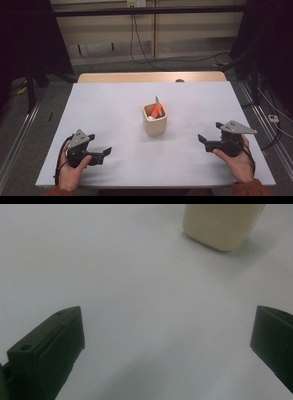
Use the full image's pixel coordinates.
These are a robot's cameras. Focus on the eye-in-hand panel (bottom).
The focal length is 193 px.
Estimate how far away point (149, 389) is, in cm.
13.5
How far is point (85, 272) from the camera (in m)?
0.20
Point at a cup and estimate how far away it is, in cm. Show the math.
Pixel: (222, 218)
Opposite edges: (182, 224), (254, 224)
Span in the image = 254 - 182 = 72 px
Real span ~ 8.3 cm
Depth = focal length * real span / span in the image = 193 * 8.3 / 72 = 22.2 cm
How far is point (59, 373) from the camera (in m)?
0.07
